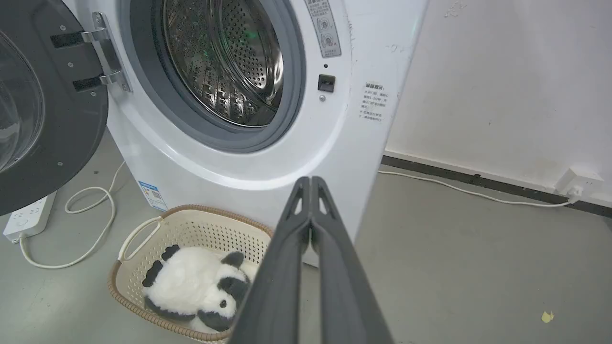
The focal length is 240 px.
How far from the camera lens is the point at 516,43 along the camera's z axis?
60.4 cm

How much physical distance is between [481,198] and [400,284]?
19.36 inches

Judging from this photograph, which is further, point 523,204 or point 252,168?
point 523,204

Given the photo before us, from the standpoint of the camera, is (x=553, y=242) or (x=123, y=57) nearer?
(x=123, y=57)

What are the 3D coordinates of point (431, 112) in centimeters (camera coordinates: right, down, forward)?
(43.2, -19.5, 78.6)

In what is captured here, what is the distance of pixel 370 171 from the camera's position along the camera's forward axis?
35.4 cm

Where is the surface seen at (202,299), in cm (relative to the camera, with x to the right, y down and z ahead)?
(-20.2, 25.6, 45.6)

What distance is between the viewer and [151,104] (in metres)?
0.468

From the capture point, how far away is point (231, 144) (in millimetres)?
453

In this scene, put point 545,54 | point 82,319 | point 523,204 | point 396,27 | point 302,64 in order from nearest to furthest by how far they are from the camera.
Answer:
point 396,27 → point 302,64 → point 82,319 → point 545,54 → point 523,204

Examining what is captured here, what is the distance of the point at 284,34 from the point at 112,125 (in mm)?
479

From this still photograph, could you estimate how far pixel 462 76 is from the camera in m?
0.695

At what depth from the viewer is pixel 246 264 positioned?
603mm

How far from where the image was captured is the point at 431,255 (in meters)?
0.653

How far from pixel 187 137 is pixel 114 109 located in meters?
0.171

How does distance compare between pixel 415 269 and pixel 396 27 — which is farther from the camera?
pixel 415 269

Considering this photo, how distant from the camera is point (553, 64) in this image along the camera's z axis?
596 mm

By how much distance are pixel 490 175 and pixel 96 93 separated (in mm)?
1134

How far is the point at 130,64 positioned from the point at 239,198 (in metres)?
0.330

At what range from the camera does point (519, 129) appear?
715 millimetres

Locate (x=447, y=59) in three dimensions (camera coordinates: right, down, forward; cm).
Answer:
(43.0, -33.1, 68.6)

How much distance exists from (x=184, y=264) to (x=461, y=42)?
911mm

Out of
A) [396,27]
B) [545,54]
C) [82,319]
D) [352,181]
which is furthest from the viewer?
[545,54]
